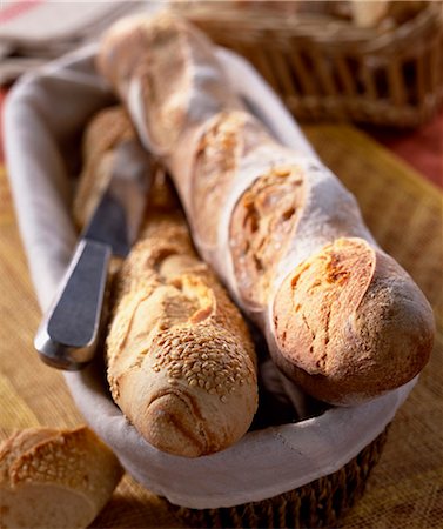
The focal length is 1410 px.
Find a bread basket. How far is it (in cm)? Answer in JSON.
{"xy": [269, 452], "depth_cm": 68.9}
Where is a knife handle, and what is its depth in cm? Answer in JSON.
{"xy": [75, 309], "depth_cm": 76.4}
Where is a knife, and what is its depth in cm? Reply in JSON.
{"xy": [93, 262], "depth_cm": 81.8}
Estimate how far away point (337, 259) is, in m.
0.713
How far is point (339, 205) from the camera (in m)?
0.771
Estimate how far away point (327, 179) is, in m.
0.787
